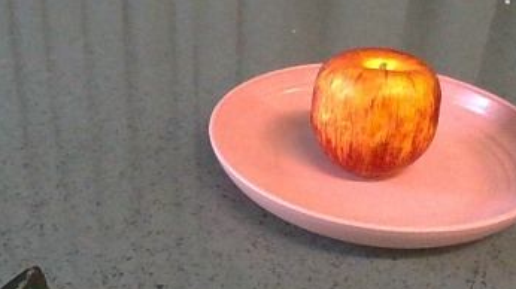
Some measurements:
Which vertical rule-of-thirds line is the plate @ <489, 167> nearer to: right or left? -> right
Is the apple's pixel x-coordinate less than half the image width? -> no
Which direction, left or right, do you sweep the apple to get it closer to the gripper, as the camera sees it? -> left
